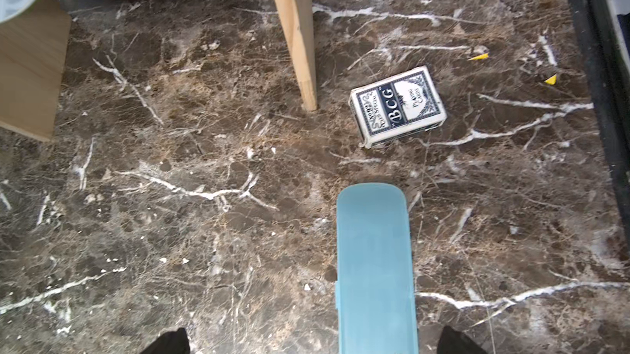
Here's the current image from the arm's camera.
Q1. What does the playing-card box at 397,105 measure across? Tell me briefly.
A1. The playing-card box at 397,105 measures 9.3 centimeters across.

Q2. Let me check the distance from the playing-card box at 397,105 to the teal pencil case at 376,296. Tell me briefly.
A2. From the playing-card box at 397,105 to the teal pencil case at 376,296 it is 19.5 centimeters.

